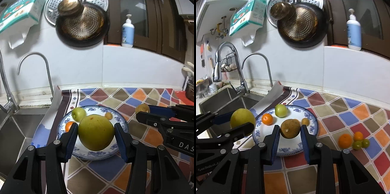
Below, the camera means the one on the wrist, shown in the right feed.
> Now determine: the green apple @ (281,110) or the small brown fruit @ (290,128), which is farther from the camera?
green apple
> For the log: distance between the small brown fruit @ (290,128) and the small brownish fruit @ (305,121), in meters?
0.185
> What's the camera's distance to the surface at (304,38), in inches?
12.0
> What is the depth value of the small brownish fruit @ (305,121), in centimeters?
28.6
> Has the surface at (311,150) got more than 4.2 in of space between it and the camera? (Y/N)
N
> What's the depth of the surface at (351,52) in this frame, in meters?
0.274
